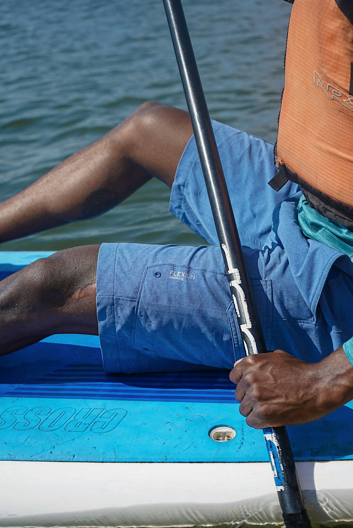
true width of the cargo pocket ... 0.14 meters
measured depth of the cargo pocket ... 1.27 meters
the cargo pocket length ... 0.20 meters
